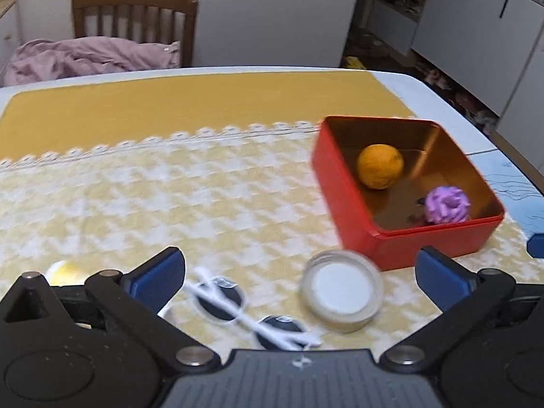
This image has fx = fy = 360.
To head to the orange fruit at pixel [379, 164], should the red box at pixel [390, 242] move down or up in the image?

up

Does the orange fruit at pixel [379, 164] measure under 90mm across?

yes

